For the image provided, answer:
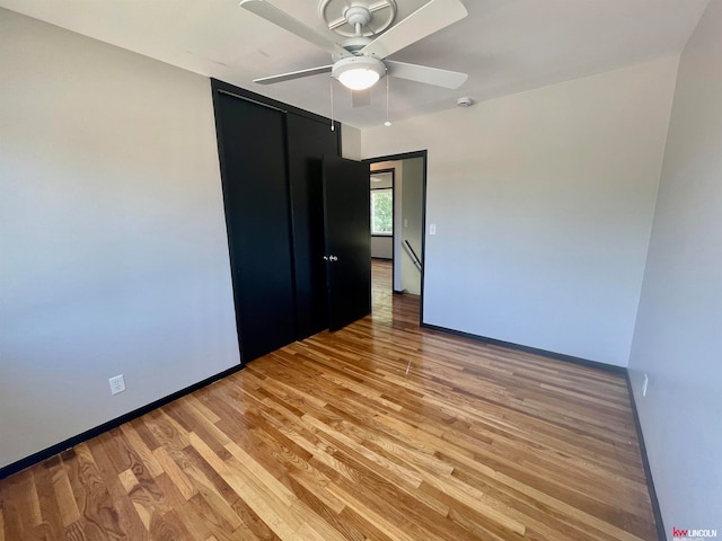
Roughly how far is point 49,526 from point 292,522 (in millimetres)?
1106

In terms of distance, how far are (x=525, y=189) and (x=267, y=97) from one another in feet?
8.13

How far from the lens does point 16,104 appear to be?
148 centimetres

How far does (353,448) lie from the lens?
171 centimetres

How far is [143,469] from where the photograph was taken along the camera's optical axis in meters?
1.59

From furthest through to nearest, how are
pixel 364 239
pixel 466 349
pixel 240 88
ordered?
1. pixel 364 239
2. pixel 466 349
3. pixel 240 88

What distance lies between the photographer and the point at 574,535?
1.22 metres

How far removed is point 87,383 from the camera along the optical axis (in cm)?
180

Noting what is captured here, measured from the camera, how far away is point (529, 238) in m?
2.67

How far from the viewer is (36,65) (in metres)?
1.52

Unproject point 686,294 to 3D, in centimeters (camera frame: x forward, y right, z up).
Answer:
(133, 150, -11)

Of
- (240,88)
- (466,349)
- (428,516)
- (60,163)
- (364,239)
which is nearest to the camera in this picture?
(428,516)

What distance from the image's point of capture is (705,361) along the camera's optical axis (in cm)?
107

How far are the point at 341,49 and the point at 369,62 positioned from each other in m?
0.14

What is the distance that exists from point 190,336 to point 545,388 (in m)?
2.81

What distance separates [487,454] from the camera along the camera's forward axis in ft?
5.37

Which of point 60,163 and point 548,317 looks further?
point 548,317

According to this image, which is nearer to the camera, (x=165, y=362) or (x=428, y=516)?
(x=428, y=516)

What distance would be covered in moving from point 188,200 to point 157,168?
274 millimetres

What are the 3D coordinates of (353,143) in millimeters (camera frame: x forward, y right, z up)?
(3625, -92, 1595)

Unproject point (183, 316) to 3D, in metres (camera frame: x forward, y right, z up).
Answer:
(2.21, -1.36, -0.35)

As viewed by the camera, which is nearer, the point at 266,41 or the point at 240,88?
the point at 266,41

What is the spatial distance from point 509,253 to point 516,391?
1270 millimetres
